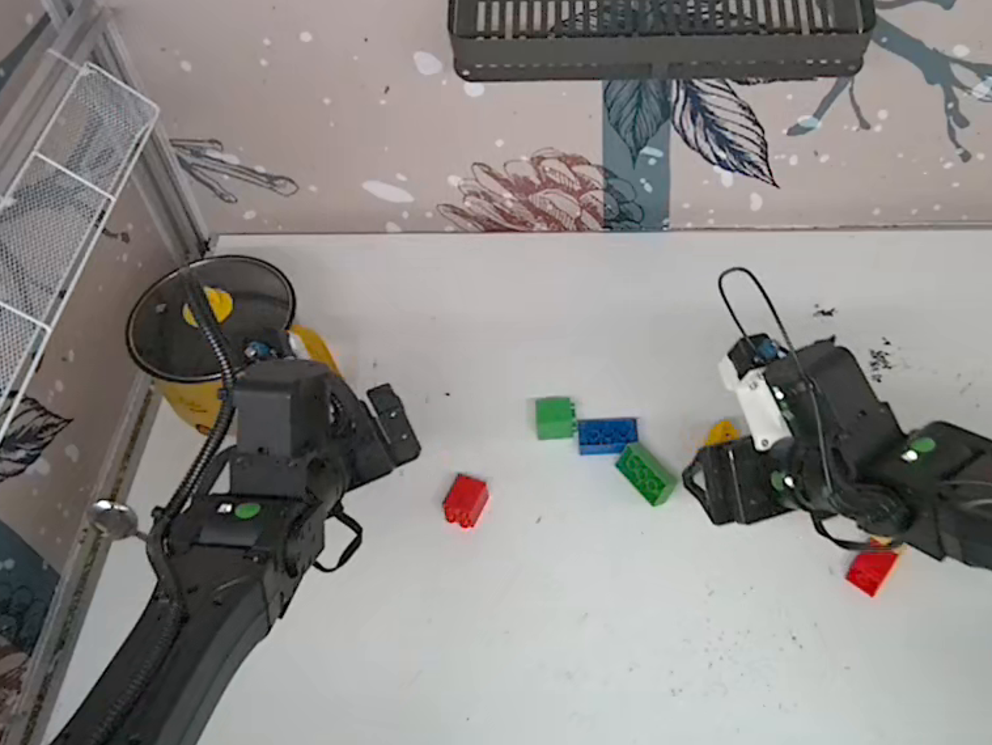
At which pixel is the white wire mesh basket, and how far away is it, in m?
(42, 236), 0.921 m
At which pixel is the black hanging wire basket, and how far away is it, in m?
(520, 7), 0.957 m
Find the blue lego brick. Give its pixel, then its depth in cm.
(596, 437), 101.5 cm
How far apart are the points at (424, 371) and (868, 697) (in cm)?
57.6
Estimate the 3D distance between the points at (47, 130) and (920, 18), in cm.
89.1
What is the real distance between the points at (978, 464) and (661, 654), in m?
0.400
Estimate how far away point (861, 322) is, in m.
1.147
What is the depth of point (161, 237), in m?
1.230
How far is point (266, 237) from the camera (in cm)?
127.0
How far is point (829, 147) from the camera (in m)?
1.187
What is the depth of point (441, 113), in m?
1.156
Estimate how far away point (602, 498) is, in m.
0.998
